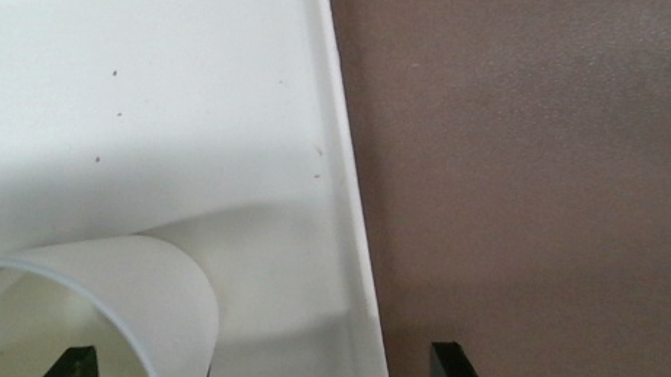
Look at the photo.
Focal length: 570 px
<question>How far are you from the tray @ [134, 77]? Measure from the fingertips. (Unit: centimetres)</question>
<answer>10.3</answer>
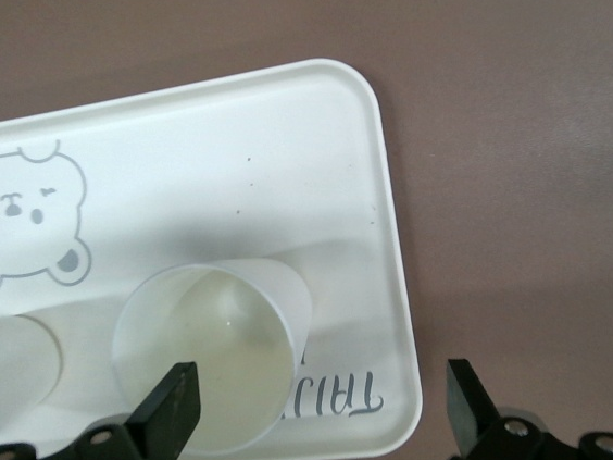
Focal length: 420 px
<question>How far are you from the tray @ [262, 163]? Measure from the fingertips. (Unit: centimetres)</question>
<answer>12.5</answer>
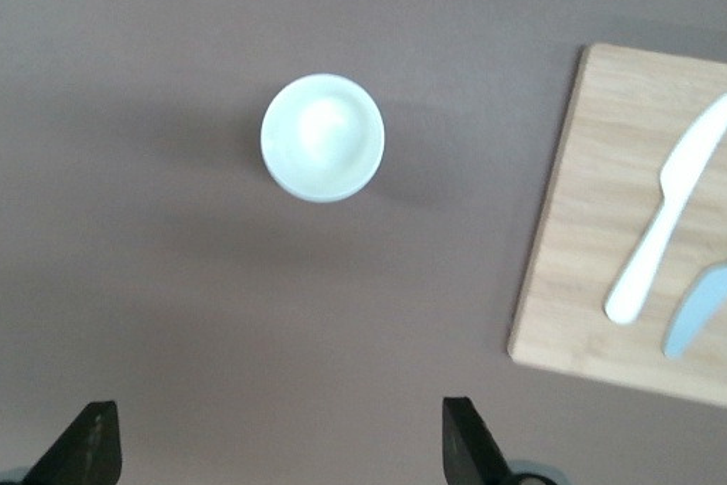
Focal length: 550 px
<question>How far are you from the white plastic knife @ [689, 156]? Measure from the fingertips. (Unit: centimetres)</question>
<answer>34.4</answer>
